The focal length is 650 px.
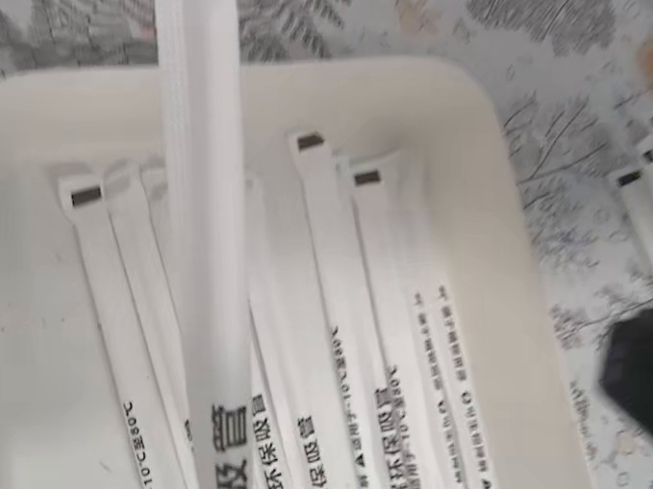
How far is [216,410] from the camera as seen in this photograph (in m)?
0.098

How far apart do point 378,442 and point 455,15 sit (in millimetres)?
180

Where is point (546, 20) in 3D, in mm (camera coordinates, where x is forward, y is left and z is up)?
(325, -102, 101)

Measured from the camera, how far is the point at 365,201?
25.3 cm

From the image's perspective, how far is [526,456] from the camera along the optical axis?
9.56 inches

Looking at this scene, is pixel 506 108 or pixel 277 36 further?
pixel 506 108

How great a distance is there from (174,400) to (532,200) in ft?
0.572

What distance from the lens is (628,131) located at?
1.087 ft

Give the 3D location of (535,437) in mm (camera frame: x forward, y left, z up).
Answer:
(239, -68, -60)

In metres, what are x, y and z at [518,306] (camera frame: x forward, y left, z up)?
(0.237, -0.063, -0.019)

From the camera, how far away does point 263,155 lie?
9.51 inches

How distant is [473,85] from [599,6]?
0.469 ft

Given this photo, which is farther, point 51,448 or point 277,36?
point 277,36

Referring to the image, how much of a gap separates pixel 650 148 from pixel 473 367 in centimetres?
13.4

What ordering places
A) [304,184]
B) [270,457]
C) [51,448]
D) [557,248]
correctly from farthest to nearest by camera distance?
[557,248]
[304,184]
[270,457]
[51,448]

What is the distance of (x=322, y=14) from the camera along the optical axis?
27.3 centimetres

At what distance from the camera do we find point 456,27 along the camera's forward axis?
11.90 inches

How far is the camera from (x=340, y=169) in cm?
25.2

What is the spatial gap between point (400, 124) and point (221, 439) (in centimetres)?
17.8

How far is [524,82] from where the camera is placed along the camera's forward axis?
0.312 m

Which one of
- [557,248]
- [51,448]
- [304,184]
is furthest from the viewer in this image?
[557,248]

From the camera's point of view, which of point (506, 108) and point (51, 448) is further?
point (506, 108)

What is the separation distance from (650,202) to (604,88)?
0.055 m
